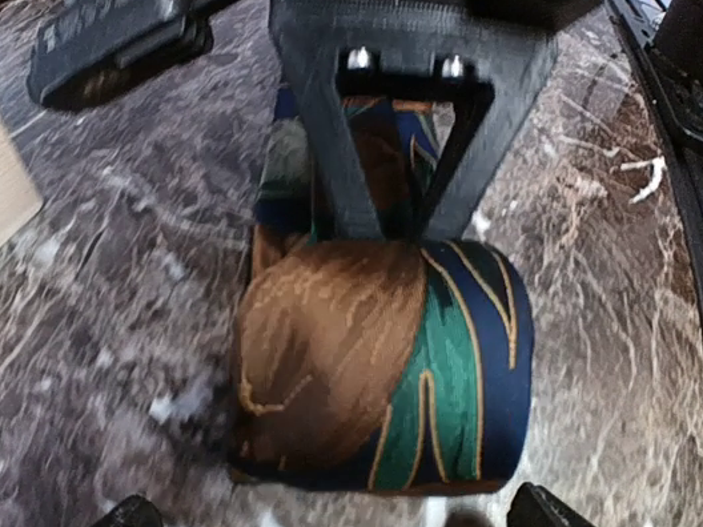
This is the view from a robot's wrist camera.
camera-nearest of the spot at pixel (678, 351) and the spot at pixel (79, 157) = The spot at pixel (678, 351)
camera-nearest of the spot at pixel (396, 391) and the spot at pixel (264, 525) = The spot at pixel (396, 391)
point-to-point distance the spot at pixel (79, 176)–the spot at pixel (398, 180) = 0.126 metres
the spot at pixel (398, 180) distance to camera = 0.151 metres
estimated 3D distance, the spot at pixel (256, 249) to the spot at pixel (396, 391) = 0.082 metres
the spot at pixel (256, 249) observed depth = 0.141 metres
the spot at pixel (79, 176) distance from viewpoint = 0.160 metres
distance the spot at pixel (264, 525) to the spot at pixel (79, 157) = 0.160 metres
